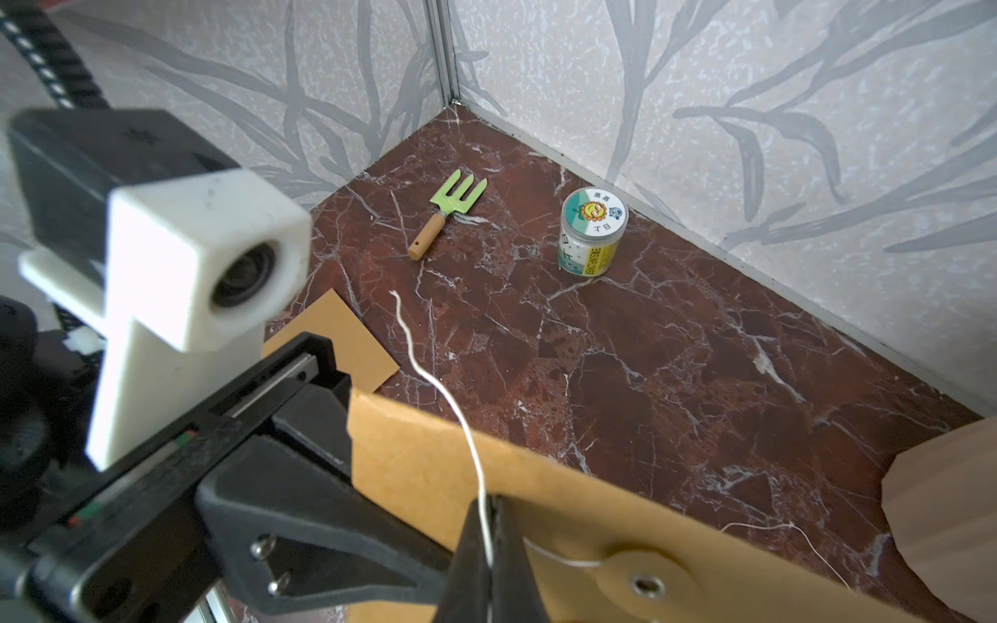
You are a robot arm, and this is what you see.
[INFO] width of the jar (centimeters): 7.6
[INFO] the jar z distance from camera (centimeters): 45.3
